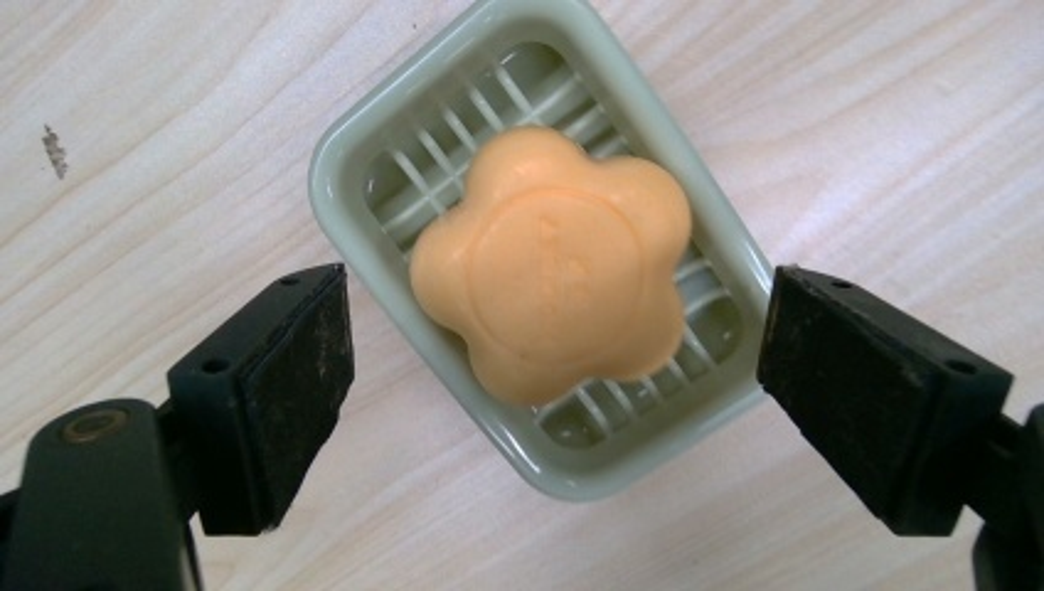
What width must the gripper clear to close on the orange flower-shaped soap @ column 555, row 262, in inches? Somewhere near 2.3 in.
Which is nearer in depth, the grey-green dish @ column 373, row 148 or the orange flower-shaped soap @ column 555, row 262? The orange flower-shaped soap is closest.
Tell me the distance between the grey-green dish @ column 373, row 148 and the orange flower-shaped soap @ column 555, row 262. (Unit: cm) About 5.8 cm, straight-line.
